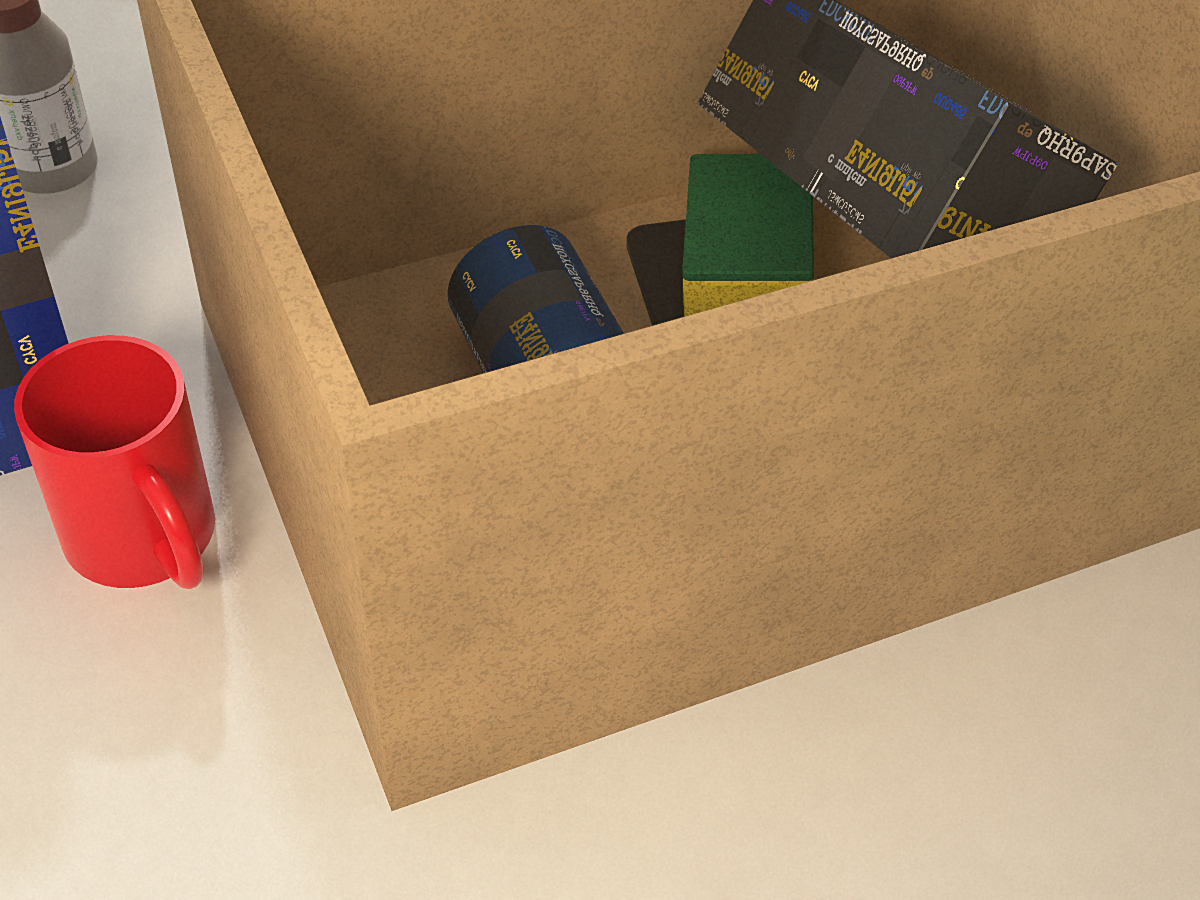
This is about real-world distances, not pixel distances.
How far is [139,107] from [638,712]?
1.550 ft

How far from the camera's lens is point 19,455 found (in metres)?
0.764

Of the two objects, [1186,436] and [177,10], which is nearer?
[177,10]

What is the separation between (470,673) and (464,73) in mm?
307

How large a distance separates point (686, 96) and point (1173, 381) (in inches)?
11.87

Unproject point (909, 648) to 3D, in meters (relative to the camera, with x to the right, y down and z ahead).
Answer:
(0.131, 0.084, 0.723)

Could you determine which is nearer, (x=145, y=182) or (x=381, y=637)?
(x=381, y=637)

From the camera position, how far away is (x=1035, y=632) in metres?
0.730

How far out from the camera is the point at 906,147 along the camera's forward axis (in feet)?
2.261

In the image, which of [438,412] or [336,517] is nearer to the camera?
[438,412]

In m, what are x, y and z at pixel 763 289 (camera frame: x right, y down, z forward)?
(0.077, -0.076, 0.804)

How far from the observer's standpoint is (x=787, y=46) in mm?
782

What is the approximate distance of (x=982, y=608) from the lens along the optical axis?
73.7 centimetres

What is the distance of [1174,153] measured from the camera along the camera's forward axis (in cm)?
72.2

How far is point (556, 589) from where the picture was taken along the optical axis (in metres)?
0.598

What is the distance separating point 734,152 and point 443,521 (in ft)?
1.354

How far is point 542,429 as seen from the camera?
53.0cm
